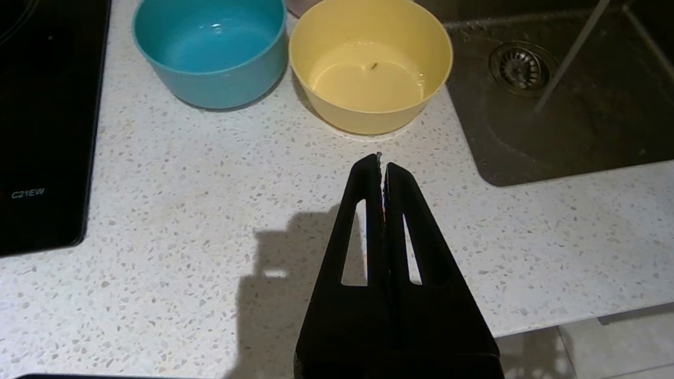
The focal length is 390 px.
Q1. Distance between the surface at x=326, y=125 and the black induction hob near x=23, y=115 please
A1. 24.1 centimeters

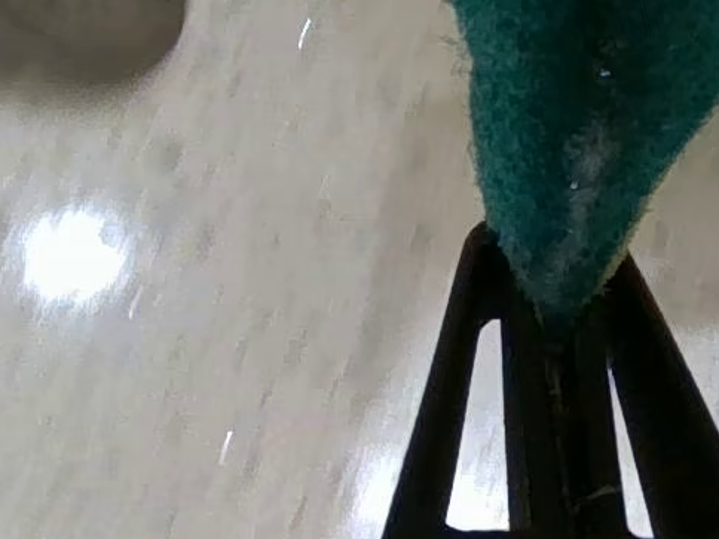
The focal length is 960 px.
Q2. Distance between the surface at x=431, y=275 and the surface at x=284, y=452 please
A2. 3.8 centimeters

